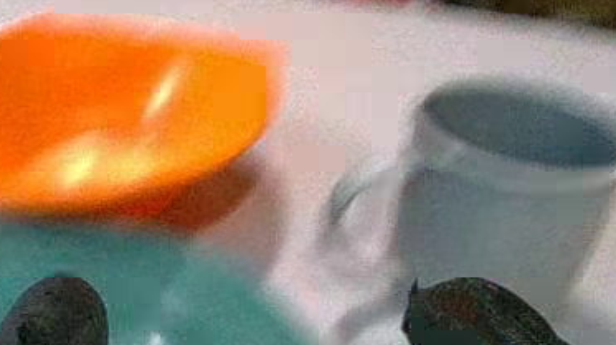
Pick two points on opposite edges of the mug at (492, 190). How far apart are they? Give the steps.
Real span ≈ 7.3 cm
Edge pixels: (409, 145), (593, 245)
Span in pixels = √((593 − 409)² + (245 − 145)²) = 209 px
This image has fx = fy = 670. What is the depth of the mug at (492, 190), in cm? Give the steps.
Depth = focal length × real span ÷ span in pixels = 670 × 7.3 ÷ 209 = 23.4 cm
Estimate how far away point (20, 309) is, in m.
0.086
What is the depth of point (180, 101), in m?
0.354
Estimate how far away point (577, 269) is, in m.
0.245
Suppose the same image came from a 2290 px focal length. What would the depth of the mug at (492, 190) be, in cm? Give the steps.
Depth = focal length × real span ÷ span in pixels = 2290 × 7.3 ÷ 209 = 80.0 cm
